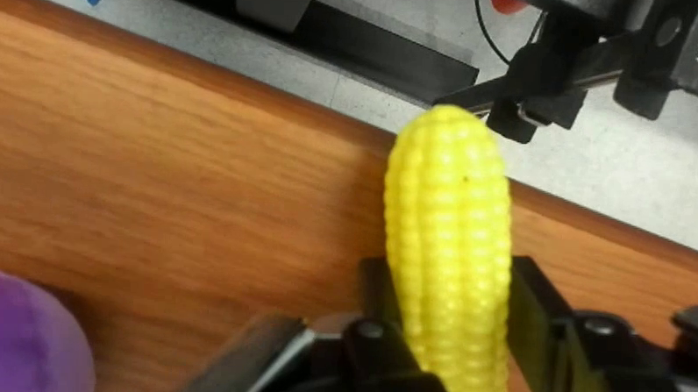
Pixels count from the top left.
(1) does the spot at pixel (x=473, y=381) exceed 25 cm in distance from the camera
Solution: nope
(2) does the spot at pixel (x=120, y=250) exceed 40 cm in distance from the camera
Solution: nope
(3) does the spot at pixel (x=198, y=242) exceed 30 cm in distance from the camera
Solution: nope
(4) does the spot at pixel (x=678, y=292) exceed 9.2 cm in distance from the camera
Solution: yep
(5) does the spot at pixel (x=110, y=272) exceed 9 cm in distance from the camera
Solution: yep
